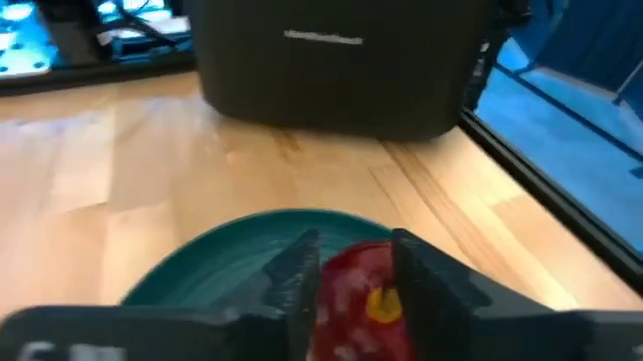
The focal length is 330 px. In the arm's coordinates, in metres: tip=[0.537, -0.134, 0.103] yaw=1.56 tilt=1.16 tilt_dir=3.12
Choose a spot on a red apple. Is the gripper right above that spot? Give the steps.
Red apple: at (352, 295)
Where the gripper would land: (350, 269)
Offset right in the image ≈ 0.001 m
Offset up in the image ≈ -0.009 m
Image right, in the arm's axes = (cos(yaw), sin(yaw)) = (cos(1.56), sin(1.56)) = (0.011, 1.000)
Image up, in the arm's axes = (-sin(yaw), cos(yaw)) = (-1.000, 0.011)
Move = offset right · image right + offset up · image up = 0.001 · (0.011, 1.000) + (-0.009) · (-1.000, 0.011) = (0.009, 0.001) m
New position = tip + move = (0.537, -0.134) + (0.009, 0.001) = (0.546, -0.133) m
Length of the move = √(0.009² + 0.001²) = 0.009 m
Lined up (within 0.02 m)? 0.009 < 0.02, so yes
